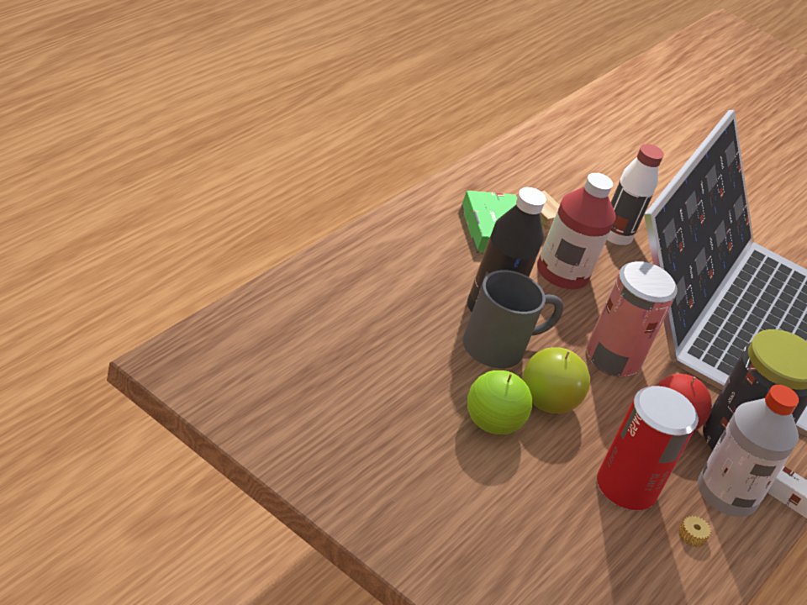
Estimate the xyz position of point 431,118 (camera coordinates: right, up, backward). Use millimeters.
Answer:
(61, 395, -3094)

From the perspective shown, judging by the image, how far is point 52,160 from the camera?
2.67 metres

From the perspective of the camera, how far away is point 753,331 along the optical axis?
67.91 inches

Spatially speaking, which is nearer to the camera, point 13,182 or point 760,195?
point 760,195

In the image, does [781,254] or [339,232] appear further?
[781,254]

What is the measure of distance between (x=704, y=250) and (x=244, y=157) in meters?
1.31

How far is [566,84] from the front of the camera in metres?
3.35

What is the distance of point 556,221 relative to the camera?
168.8 centimetres

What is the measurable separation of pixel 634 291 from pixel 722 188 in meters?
0.29

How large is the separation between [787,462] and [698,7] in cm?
246.5

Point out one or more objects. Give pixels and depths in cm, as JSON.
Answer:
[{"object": "bottle", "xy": [635, 193], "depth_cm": 176.4}, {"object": "can", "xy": [630, 318], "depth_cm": 156.2}]

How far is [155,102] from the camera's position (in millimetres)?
2891

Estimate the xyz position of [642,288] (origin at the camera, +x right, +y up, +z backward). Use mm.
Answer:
(258, 15, -1549)

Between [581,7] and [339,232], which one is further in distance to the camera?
[581,7]

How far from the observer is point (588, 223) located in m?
1.66

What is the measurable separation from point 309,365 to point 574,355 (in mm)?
281

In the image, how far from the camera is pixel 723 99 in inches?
85.28

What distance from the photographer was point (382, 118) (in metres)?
3.05
